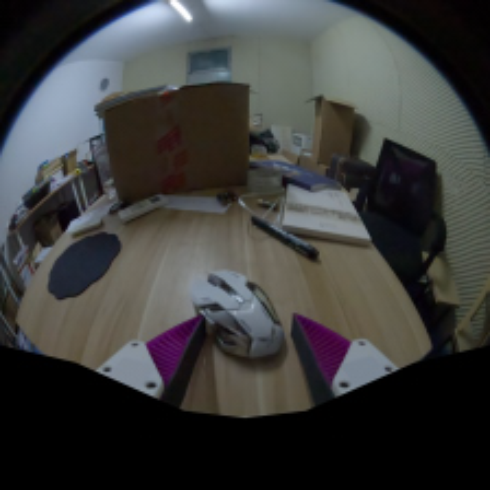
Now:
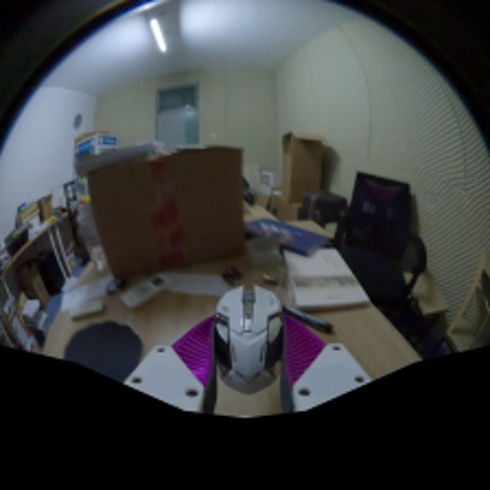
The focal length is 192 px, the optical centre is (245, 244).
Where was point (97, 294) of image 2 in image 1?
[100, 214]
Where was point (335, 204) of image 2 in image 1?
[361, 169]
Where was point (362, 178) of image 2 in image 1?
[388, 145]
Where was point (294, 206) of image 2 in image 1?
[322, 167]
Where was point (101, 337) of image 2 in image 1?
[89, 245]
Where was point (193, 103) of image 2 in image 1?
[226, 65]
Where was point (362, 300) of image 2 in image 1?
[361, 238]
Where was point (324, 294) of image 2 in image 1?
[318, 221]
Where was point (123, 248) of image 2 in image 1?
[130, 171]
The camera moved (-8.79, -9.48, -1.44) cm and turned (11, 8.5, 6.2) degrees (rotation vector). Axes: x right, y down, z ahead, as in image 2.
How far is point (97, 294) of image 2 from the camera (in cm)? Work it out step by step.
Same point in image 1: (100, 214)
Lens distortion: too large to triangulate
Depth by eye: about 39.5 cm
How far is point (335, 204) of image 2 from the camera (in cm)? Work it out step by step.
Same point in image 1: (361, 169)
Lens distortion: too large to triangulate
Depth by eye: about 165.7 cm
